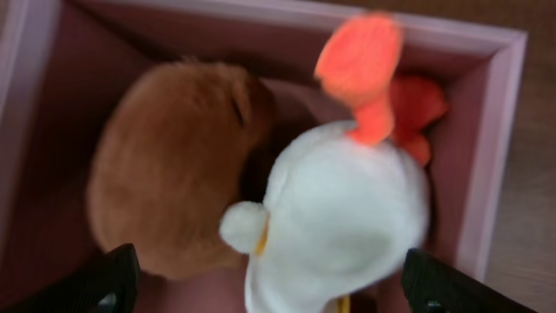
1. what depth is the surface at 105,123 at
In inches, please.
About 6.3 inches
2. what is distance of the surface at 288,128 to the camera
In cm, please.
About 18.7 centimetres
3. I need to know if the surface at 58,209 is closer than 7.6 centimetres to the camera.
No
